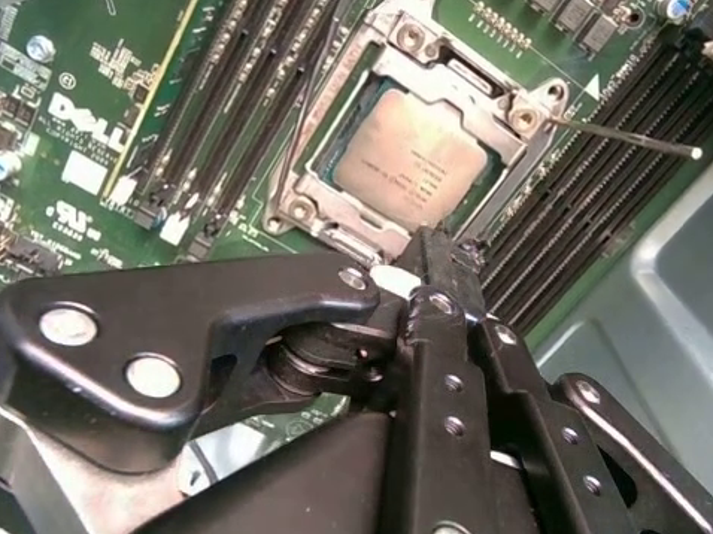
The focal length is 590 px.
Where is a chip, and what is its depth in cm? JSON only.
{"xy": [407, 163], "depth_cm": 20.3}
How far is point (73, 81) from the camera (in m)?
0.195
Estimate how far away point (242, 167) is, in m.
0.208
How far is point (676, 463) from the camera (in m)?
0.108
